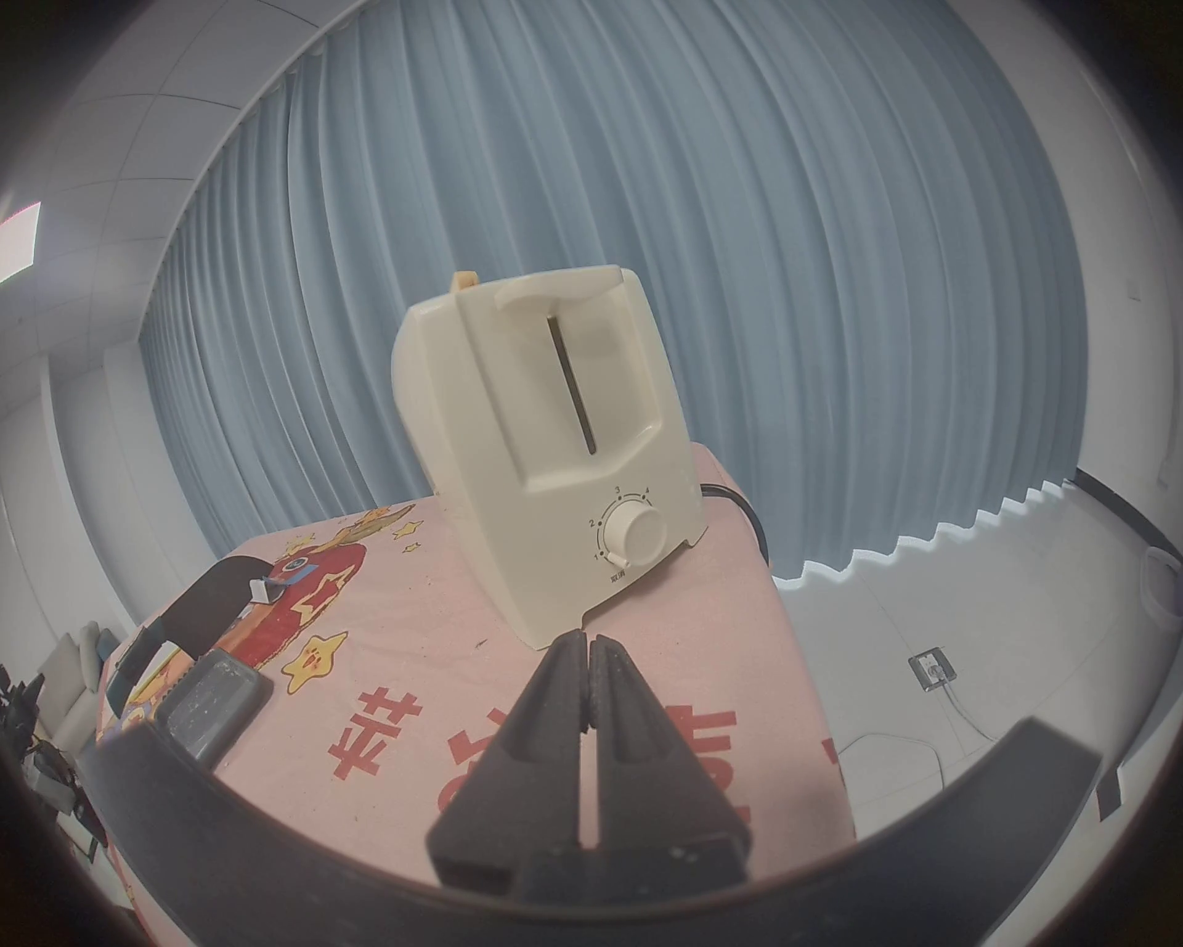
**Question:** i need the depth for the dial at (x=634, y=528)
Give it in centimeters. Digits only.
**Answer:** 13.6

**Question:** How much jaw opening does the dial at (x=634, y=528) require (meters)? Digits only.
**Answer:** 0.030

